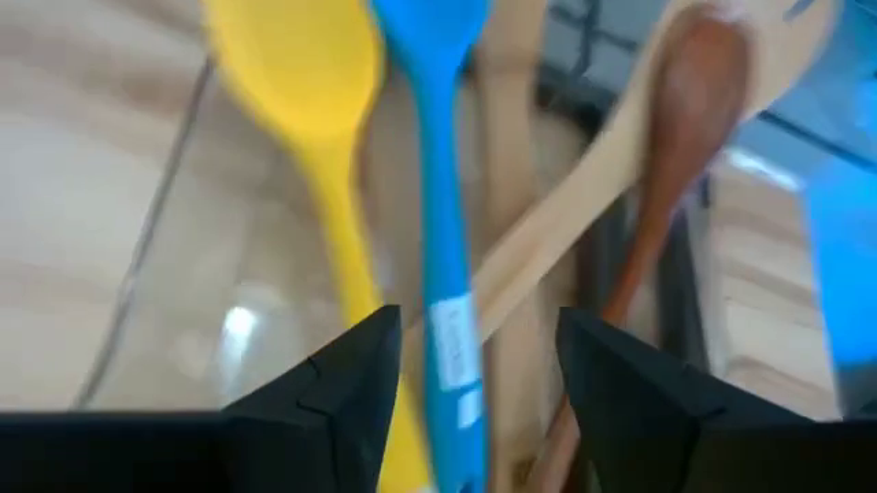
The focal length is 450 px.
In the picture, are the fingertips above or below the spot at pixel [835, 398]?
Above
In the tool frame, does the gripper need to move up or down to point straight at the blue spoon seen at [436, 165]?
Up
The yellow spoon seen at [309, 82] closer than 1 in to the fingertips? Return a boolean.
False
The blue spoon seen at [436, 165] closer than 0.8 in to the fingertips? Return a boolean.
False
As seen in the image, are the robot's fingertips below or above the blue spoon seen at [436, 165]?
Below
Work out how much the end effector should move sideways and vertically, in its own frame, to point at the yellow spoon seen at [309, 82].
Left by 1.8 in; up by 2.2 in
